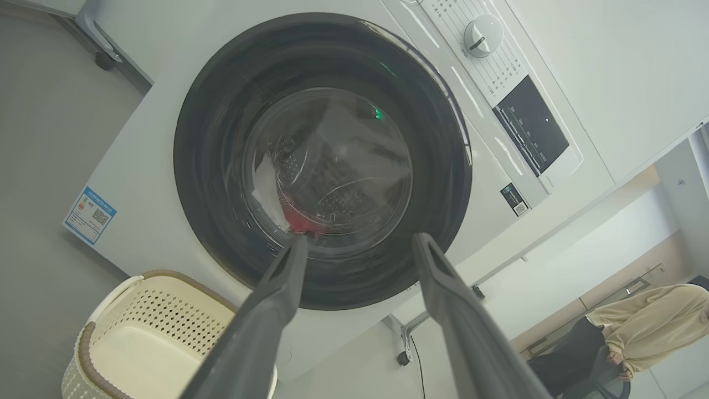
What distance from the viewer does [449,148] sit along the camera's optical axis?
1.122 ft

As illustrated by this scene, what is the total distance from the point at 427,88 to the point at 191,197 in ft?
1.063

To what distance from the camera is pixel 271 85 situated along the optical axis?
0.338 meters

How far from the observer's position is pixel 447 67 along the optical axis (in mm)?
321

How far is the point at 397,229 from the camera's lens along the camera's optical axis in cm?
41.1

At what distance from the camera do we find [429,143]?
1.152 ft

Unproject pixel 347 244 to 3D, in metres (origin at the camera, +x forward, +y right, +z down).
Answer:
(0.436, -0.013, 0.085)

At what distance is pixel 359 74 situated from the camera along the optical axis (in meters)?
0.334

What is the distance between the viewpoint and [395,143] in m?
0.394

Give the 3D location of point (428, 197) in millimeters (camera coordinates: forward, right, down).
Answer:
(380, 102, 8)

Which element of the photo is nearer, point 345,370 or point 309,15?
point 309,15

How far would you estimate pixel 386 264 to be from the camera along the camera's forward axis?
41.4 cm

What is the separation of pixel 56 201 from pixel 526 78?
70.2 centimetres

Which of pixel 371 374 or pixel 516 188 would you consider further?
pixel 371 374

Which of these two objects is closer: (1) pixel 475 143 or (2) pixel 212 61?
(2) pixel 212 61

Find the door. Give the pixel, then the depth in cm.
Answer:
(221,100), 31.7 cm

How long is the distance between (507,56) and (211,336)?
597 millimetres

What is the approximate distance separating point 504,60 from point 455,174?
14.9 cm
